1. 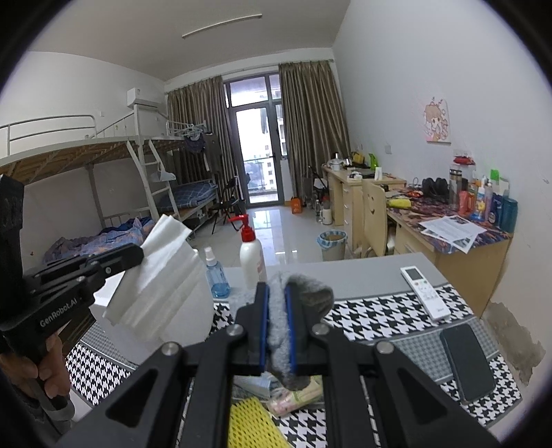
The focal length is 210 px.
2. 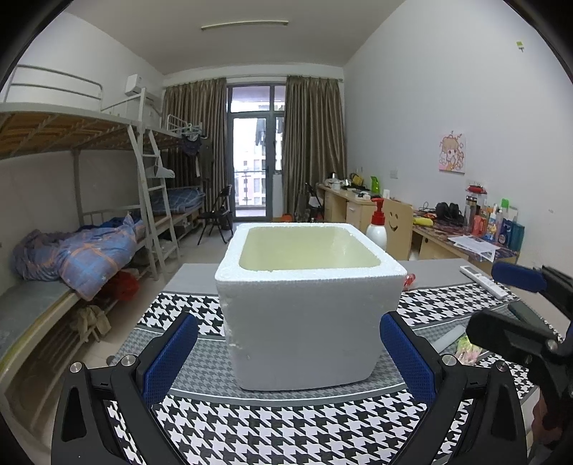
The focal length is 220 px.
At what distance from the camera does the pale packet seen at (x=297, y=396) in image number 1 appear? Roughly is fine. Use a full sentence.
Looking through the camera, the pale packet seen at (x=297, y=396) in image number 1 is about 0.2 m away.
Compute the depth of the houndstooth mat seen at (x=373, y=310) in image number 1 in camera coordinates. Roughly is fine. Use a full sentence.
Seen from the camera, the houndstooth mat seen at (x=373, y=310) in image number 1 lies at a depth of 0.4 m.
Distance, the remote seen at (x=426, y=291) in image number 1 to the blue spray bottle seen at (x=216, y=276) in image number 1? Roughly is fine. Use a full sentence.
The real-world distance between the remote seen at (x=426, y=291) in image number 1 and the blue spray bottle seen at (x=216, y=276) in image number 1 is approximately 0.5 m.
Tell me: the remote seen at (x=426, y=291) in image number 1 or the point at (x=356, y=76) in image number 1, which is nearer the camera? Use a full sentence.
Weighing the remote seen at (x=426, y=291) in image number 1 against the point at (x=356, y=76) in image number 1 for camera distance, the nearer is the remote seen at (x=426, y=291) in image number 1.
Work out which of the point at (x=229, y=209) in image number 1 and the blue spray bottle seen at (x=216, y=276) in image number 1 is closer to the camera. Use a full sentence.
Between the blue spray bottle seen at (x=216, y=276) in image number 1 and the point at (x=229, y=209) in image number 1, the nearer to the camera turns out to be the blue spray bottle seen at (x=216, y=276) in image number 1.
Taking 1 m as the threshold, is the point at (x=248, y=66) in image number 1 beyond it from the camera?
Yep.
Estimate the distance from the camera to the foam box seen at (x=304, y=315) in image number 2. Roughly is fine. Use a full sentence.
Measured from the camera, the foam box seen at (x=304, y=315) in image number 2 is 0.2 m away.
